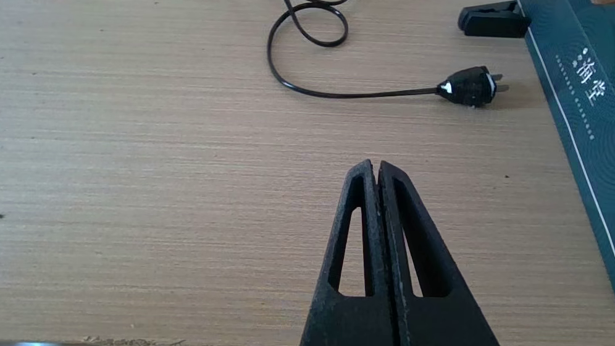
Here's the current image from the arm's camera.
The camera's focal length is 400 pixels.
Question: Can I get the width of the black clip @ (487, 20) (cm)? Number only.
Answer: 3.1

Question: How far back from the lens is the black clip @ (487, 20) (cm)? Number only.
Answer: 36.0

Question: How big is the black clip @ (487, 20) along its longest side (cm)? Number only.
Answer: 6.3

